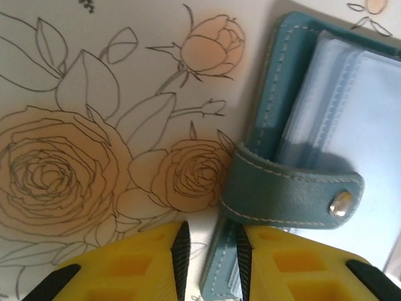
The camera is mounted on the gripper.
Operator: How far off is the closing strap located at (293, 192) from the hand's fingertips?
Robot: ~3.2 centimeters
